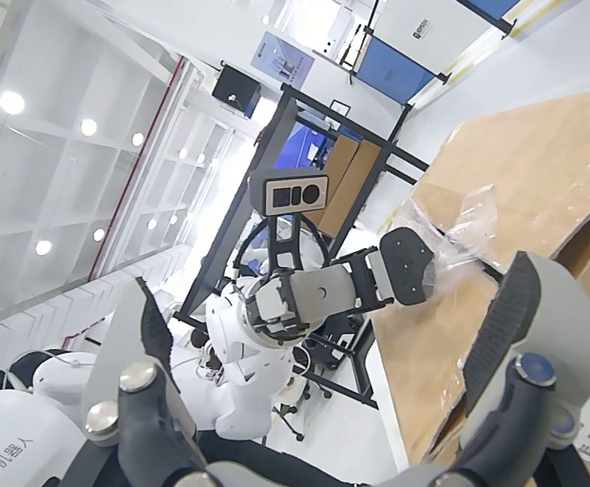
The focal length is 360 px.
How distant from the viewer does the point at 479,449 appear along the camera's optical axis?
6.0 centimetres

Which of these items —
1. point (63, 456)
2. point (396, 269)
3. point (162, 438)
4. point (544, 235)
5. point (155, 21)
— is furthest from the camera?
point (155, 21)

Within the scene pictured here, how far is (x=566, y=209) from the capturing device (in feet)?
0.547

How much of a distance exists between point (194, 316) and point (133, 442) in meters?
1.071

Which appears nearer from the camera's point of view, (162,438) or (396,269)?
(162,438)

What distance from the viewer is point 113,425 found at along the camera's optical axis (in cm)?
8.0

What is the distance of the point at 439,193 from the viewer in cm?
34.8

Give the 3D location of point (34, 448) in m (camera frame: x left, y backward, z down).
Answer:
(0.281, -0.409, 0.222)

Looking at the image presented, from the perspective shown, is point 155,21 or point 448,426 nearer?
point 448,426

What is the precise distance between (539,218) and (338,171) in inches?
34.36

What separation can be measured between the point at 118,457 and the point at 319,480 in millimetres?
952

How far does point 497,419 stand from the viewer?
6.2cm

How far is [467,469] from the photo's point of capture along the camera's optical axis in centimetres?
5.8

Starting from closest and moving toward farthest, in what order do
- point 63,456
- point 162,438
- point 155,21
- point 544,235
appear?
point 162,438 → point 544,235 → point 63,456 → point 155,21

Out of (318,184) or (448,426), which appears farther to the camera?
(318,184)

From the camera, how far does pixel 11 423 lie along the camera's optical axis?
42.1cm

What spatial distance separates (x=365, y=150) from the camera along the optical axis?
1014mm

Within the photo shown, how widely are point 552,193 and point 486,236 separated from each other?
4.8 cm

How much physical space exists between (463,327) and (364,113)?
13.488ft

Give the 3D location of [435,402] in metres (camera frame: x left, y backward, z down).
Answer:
(-0.082, -0.202, 0.098)

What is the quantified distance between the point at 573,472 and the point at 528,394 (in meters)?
0.024

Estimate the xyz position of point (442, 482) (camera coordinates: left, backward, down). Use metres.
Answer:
(-0.024, -0.056, 0.040)

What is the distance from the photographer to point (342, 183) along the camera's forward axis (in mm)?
1028
